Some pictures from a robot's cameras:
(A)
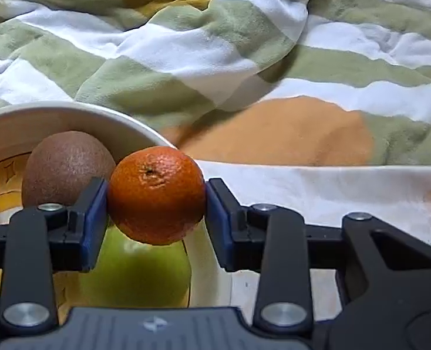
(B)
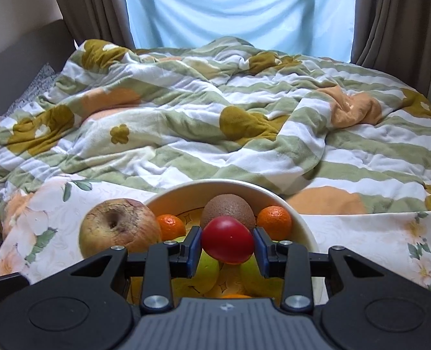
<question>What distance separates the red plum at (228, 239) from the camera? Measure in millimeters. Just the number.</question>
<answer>132</answer>
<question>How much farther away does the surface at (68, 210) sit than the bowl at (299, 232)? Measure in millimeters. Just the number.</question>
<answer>91</answer>
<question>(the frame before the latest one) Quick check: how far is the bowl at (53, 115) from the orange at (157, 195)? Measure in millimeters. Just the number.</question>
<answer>142</answer>
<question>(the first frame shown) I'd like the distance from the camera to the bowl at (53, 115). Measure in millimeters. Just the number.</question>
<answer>233</answer>
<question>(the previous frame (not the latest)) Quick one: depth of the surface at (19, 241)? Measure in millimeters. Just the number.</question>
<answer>81</answer>
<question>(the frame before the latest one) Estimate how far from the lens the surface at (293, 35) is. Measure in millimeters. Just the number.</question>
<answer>529</answer>
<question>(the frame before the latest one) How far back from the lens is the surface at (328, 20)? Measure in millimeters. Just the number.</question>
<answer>575</answer>
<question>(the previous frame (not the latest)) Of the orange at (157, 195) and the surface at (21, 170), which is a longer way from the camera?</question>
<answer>surface at (21, 170)</answer>
